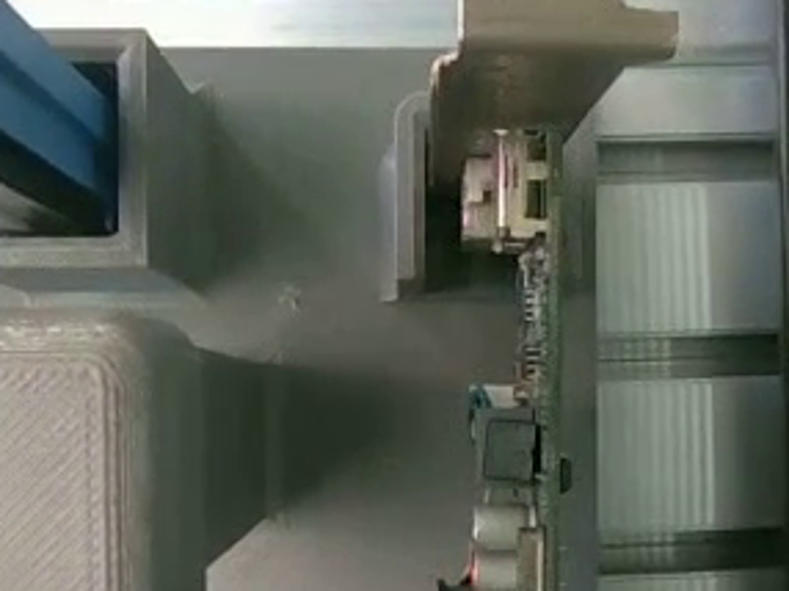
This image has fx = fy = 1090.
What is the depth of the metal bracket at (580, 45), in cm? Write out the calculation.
Physical span: about 1.8 cm
Endpoints: (459, 45), (677, 45)
Span in the image = 677 - 459 = 218 px
Distance = focal length * physical span / span in the image = 1090 * 1.8 / 218 = 9.0 cm
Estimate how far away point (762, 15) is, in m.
0.218
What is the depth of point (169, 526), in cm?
7.7
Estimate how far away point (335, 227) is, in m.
0.212
